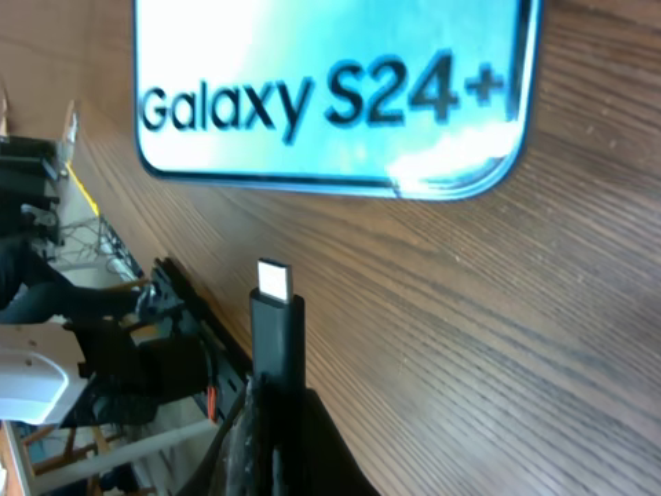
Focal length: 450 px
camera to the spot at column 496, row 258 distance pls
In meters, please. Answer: 0.273 m
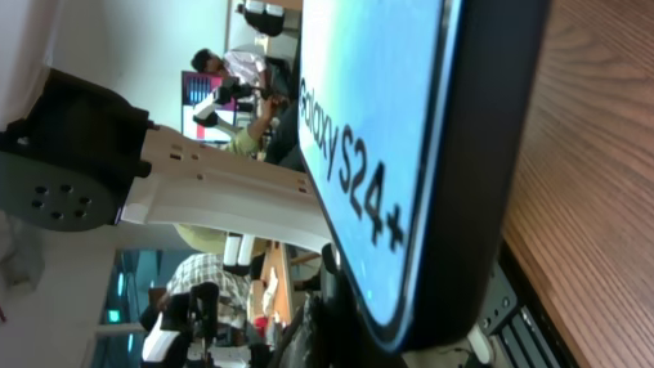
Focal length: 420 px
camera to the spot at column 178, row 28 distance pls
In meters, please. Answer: 4.022 m
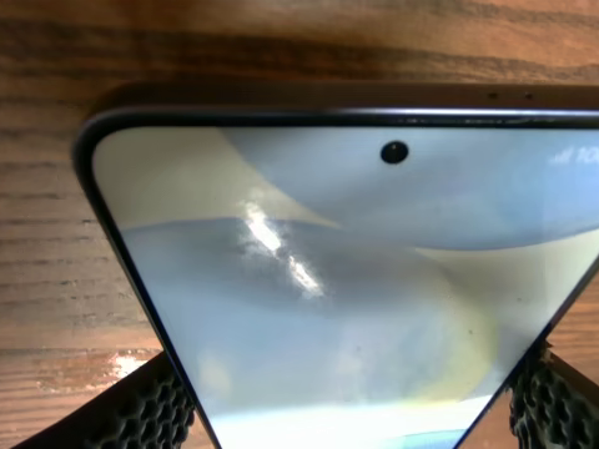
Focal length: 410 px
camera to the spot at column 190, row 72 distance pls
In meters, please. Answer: 0.090 m
